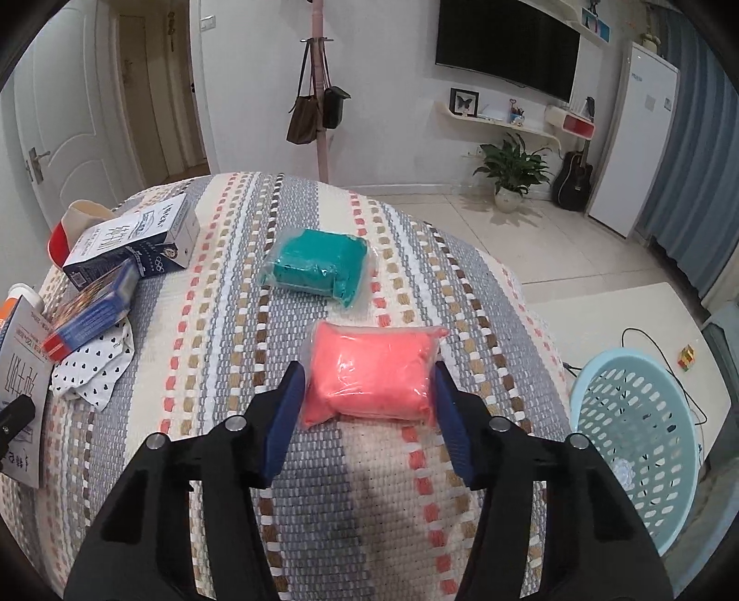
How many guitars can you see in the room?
There is one guitar, a dark one standing against the far wall.
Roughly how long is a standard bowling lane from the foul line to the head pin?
It's 60 feet, or about 18.3 metres.
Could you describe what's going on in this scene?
A black two-fingered gripper is reaching over a table covered with a striped woven cloth, where soft-looking wrapped packets and some boxes are lying. Behind it is a home interior with a wall-mounted TV, a potted plant, bags on a stand and a tall white cabinet or fridge near a blue curtain.
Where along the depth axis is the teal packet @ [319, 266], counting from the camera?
Depth: 0.15 metres.
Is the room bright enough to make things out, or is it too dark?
It's bright enough to make things out clearly, with light falling across most of the room.
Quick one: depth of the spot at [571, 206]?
The spot at [571, 206] sits about 1.86 metres away.
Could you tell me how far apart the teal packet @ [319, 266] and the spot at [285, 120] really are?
About 1.59 metres apart.
